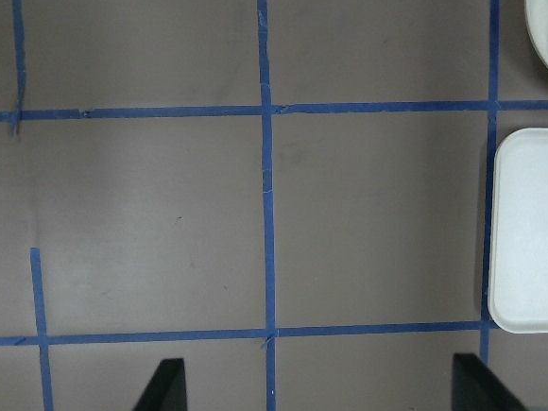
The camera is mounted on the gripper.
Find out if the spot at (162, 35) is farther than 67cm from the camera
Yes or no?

no

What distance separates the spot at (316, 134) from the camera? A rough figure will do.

46cm

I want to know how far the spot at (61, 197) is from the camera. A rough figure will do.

46cm

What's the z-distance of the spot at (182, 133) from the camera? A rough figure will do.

46cm

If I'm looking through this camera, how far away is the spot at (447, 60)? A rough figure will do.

45cm

